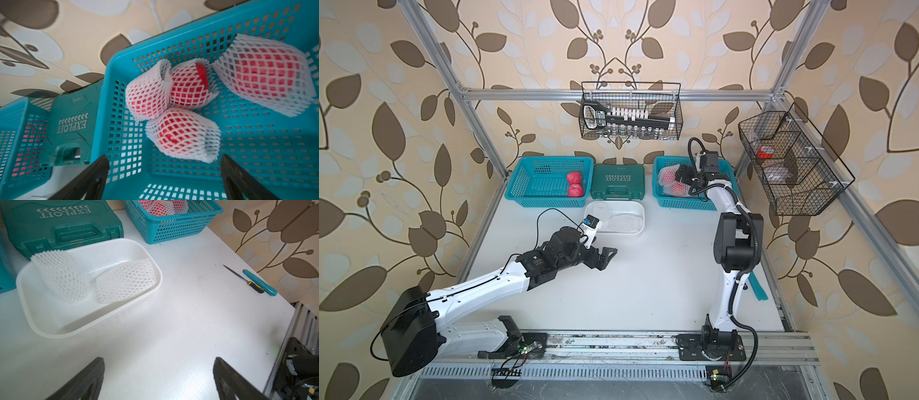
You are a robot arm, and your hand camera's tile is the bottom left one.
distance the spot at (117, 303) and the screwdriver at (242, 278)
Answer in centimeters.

Approximately 46.5 centimeters.

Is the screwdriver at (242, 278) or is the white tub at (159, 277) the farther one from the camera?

The screwdriver is more distant.

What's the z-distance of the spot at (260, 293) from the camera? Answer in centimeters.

Maybe 42.2 centimeters.

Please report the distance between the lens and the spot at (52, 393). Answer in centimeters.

That's 17.9 centimeters.

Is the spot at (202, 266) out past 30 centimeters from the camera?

Yes

